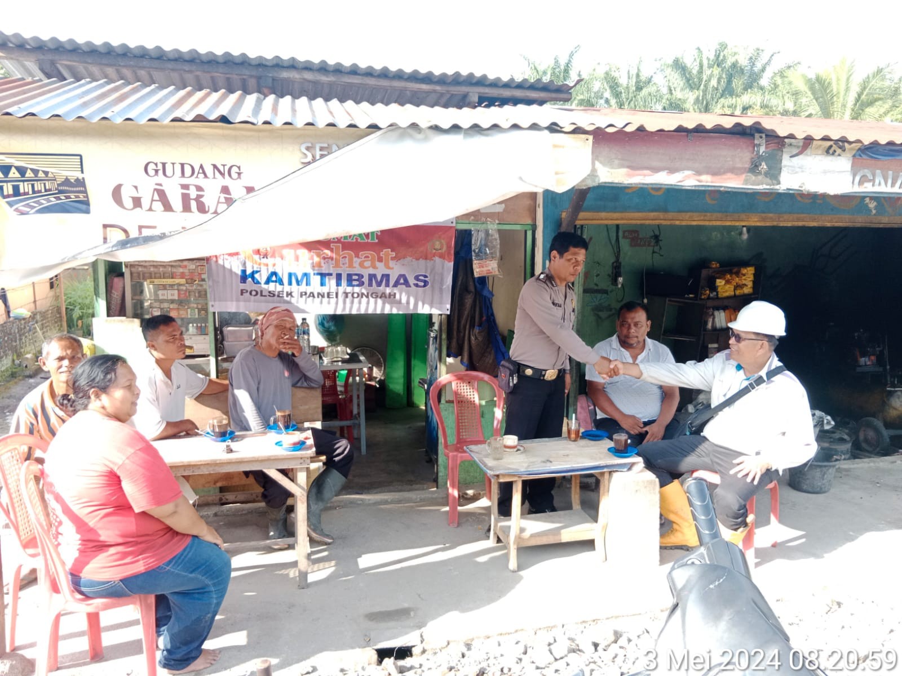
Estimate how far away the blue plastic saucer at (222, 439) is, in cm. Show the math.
Edge pixels: (204, 436), (235, 434)
True span ≈ 19.1 cm
Span in pixels = sqrt((235 - 204)^2 + (436 - 434)^2) = 31 px
Focal length ≈ 630 px
Depth = focal length * true span / span in pixels = 630 * 19.1 / 31 = 388.2 cm
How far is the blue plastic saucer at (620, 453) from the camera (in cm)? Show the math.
Edge pixels: (608, 452), (638, 450)
True span ≈ 19.2 cm
Span in pixels = sqrt((638 - 608)^2 + (452 - 450)^2) = 30 px
Depth = focal length * true span / span in pixels = 630 * 19.2 / 30 = 403.2 cm
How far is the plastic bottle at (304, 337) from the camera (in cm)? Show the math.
Edge pixels: (304, 317), (306, 351)
True span ≈ 35.9 cm
Span in pixels = sqrt((306 - 304)^2 + (351 - 317)^2) = 34 px
Depth = focal length * true span / span in pixels = 630 * 35.9 / 34 = 665.2 cm
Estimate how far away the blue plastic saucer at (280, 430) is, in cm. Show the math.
Edge pixels: (267, 429), (297, 426)
True span ≈ 19.5 cm
Span in pixels = sqrt((297 - 267)^2 + (429 - 426)^2) = 30 px
Depth = focal length * true span / span in pixels = 630 * 19.5 / 30 = 409.5 cm
